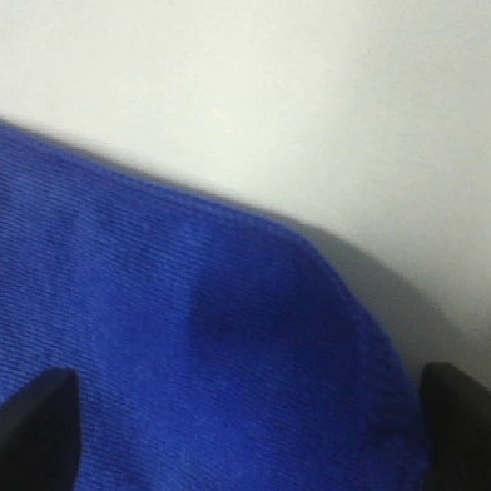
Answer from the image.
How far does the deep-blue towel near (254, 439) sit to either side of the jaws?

2 mm to the right to line up with the deep-blue towel.

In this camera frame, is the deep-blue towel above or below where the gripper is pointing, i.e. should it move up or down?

Nudge it down.

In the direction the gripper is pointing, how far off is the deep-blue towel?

Approximately 16 mm.

